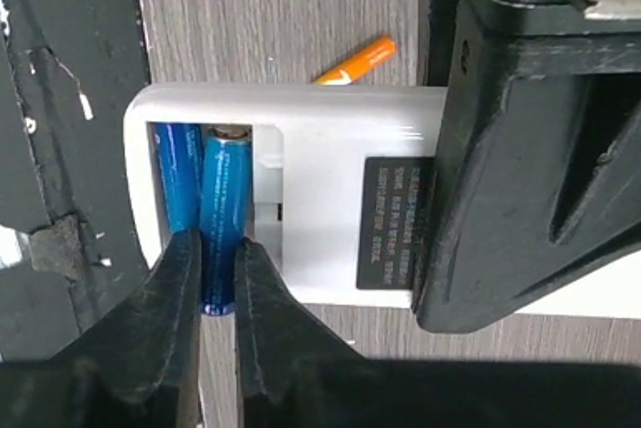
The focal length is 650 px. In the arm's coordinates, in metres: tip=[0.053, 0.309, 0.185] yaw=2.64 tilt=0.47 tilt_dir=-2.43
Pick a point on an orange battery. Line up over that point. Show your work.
Orange battery: pixel (382, 50)
Spot straight below the gripper: (160, 51)
Error right in the image ≈ 0.106 m
Error up in the image ≈ -0.001 m
Image right, in the arm's axes = (cos(yaw), sin(yaw)) = (cos(2.64), sin(2.64)) = (-0.877, 0.481)
Image up, in the arm's axes = (-sin(yaw), cos(yaw)) = (-0.481, -0.877)
Move = error right × image right + error up × image up = 0.106 × (-0.877, 0.481) + (-0.001) × (-0.481, -0.877) = (-0.092, 0.052) m
Goal = tip + move = (0.053, 0.309) + (-0.092, 0.052) = (-0.039, 0.361) m
Length of the move = √((-0.092)² + 0.052²) = 0.106 m
Lined up already (within 0.02 m)? 0.106 ≥ 0.02, so no
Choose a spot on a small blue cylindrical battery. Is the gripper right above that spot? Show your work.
Small blue cylindrical battery: pixel (230, 169)
Spot straight below the gripper: (160, 51)
Error right in the image ≈ 0.001 m
Error up in the image ≈ 0.023 m (measured in the arm's xy plane; from this camera angle, the point appears below the landing spot)
Image right, in the arm's axes = (cos(yaw), sin(yaw)) = (cos(2.64), sin(2.64)) = (-0.877, 0.481)
Image up, in the arm's axes = (-sin(yaw), cos(yaw)) = (-0.481, -0.877)
Move = error right × image right + error up × image up = 0.001 × (-0.877, 0.481) + 0.023 × (-0.481, -0.877) = (-0.012, -0.020) m
Goal = tip + move = (0.053, 0.309) + (-0.012, -0.020) = (0.041, 0.289) m
Length of the move = √((-0.012)² + (-0.020)²) = 0.023 m
Lined up (within 0.02 m)? 0.023 ≥ 0.02, so no
